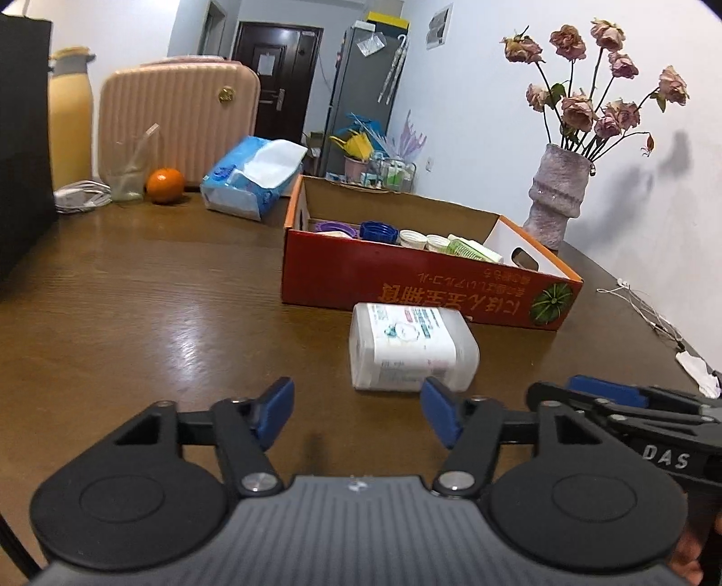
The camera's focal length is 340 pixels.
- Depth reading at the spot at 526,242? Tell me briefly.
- That's 17.2 inches.
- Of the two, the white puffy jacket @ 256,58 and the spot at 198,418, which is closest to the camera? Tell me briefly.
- I don't see the white puffy jacket anywhere in the frame.
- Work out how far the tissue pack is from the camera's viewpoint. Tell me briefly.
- Its depth is about 16.1 inches.
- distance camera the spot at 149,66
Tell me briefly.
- Its depth is about 15.7 inches.
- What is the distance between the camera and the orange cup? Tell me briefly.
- I can't spot any orange cup.
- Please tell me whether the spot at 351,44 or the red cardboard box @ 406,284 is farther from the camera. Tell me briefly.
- The farther one is the spot at 351,44.
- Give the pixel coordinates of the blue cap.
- 378,231
